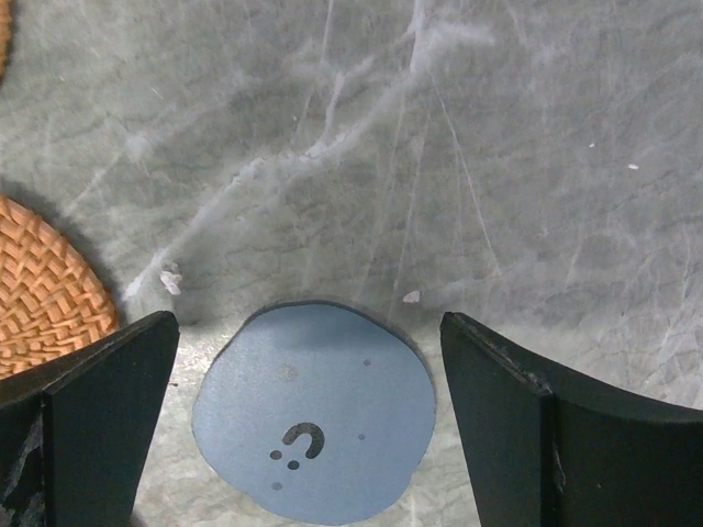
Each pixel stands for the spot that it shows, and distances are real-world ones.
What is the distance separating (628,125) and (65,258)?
171 millimetres

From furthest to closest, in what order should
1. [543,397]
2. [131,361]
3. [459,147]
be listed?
[459,147]
[131,361]
[543,397]

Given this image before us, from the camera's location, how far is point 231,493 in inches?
6.91

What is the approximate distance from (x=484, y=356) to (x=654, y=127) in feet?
0.29

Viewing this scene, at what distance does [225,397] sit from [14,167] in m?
0.10

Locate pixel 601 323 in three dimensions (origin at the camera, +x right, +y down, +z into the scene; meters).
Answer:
(0.082, 0.020, 0.160)

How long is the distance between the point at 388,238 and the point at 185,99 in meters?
0.07

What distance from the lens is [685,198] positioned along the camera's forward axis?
0.15 m

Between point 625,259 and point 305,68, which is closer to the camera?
point 305,68

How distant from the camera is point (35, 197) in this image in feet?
0.45

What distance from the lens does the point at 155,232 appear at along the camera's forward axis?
14.3 cm

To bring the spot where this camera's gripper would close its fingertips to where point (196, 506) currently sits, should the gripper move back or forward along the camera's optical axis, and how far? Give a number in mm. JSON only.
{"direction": "forward", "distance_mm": 28}

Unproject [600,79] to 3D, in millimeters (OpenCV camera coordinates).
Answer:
(70, -52, 136)

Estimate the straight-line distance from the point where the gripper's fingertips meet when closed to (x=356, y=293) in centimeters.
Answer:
1.8

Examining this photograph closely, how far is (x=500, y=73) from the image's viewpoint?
0.13 meters

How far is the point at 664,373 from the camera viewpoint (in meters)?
0.17

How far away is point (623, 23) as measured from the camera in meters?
0.13

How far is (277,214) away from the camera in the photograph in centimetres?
14.3

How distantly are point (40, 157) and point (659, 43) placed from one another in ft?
0.59

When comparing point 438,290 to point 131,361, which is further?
point 438,290

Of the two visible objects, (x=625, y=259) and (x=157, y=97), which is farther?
(x=625, y=259)

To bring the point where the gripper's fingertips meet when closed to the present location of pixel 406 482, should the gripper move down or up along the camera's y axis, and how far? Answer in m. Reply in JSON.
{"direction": "down", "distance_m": 0.063}

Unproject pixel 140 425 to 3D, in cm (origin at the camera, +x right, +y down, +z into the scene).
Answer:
(-5.4, 4.2, 11.9)

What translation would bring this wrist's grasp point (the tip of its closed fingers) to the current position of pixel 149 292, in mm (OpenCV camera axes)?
(-51, -9, 0)

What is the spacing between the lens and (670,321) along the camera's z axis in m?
0.16

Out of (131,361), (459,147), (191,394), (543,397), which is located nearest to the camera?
(543,397)

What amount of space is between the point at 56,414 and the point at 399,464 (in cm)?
12.4
